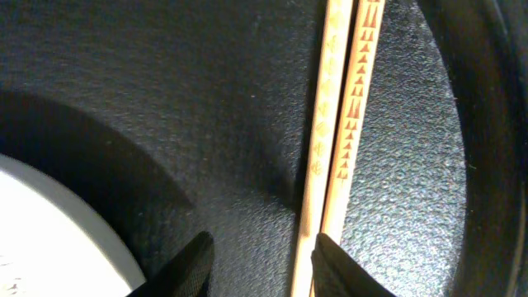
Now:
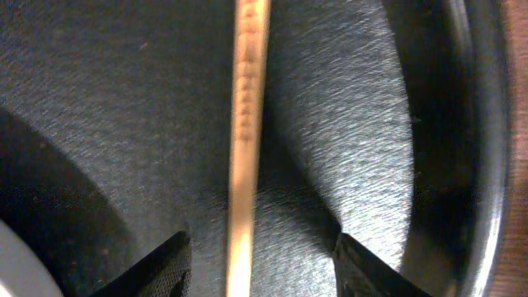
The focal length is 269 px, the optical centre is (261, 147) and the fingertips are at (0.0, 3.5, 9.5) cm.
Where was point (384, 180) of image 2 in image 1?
[440, 215]
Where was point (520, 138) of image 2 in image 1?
out of view
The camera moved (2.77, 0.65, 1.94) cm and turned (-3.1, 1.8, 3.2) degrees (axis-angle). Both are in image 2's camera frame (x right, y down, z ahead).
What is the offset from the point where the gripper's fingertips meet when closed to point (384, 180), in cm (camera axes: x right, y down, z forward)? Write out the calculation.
Same point in image 1: (440, 215)
Lens distortion: small
With the camera's turn undone = (440, 215) rotated by (3.1, -1.8, -3.2) degrees = (429, 189)
Disparity in x = 429 - 384 = 45 px
Pixels from centre = 429 - 261 = 168 px
Depth = (focal length * move right - pixels from centre * move ahead) / disparity = (269 * 2.77 - 168 * 1.94) / 45 = (745.13 - 325.92) / 45 = 419.21 / 45 = 9.3 cm
Right of the camera = (x - centre x) * depth / focal length = (384 - 261) * 9.3 / 269 = 4.3 cm
Down from the camera = (y - centre y) * depth / focal length = (180 - 147) * 9.3 / 269 = 1.1 cm
Offset = (right, down, depth) - fingertips = (4.3, 1.1, 9.3) - (0.0, 3.5, 9.5) = (4.3, -2.4, -0.2) cm
If I closed now, would that point be between the fingertips? no
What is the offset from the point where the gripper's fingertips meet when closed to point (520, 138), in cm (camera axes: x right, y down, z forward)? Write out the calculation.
Same point in image 1: out of view, so can't triangulate
Depth ~ 8.9 cm
Right of the camera = (x - centre x) * depth / focal length = (520 - 261) * 8.9 / 269 = 8.6 cm
Down from the camera = (y - centre y) * depth / focal length = (138 - 147) * 8.9 / 269 = -0.3 cm
Offset = (right, down, depth) - fingertips = (8.6, -0.3, 8.9) - (0.0, 3.5, 9.5) = (8.6, -3.8, -0.6) cm
If I closed now, would that point be between the fingertips? no
